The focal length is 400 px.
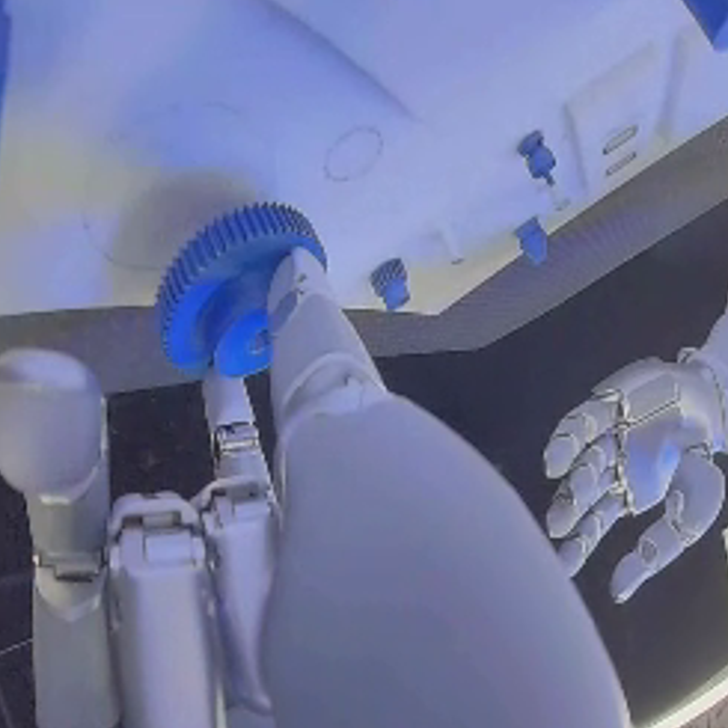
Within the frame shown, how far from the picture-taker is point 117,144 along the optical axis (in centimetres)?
9.2

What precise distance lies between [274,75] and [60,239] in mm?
77

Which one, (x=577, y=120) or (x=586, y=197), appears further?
(x=586, y=197)

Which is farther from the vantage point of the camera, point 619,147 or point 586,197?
point 586,197

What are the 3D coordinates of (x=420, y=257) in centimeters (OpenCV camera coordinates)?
(3.7, -5.7, 26.4)

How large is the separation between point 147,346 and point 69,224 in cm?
9.7

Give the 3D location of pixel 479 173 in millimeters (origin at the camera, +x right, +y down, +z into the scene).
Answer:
(61, -81, 202)

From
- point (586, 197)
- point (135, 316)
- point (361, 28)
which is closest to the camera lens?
point (361, 28)

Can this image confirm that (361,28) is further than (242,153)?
No

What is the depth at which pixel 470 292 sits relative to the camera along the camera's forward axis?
1.315 feet

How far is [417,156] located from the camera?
6.59 inches

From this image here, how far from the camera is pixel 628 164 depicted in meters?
0.251

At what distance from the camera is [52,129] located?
0.076 metres

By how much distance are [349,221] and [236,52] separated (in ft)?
0.336

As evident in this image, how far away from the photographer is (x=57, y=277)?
11.6 cm

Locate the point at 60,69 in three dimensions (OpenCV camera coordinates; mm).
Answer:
(-65, -56, 67)

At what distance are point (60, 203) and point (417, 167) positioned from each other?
14.0 cm

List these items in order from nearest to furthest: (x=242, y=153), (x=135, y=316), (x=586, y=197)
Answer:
(x=242, y=153)
(x=135, y=316)
(x=586, y=197)

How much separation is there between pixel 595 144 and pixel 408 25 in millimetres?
157

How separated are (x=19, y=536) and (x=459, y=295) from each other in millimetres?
705

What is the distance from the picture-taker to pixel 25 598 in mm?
451

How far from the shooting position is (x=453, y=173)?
0.192 metres

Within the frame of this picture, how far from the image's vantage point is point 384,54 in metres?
0.107
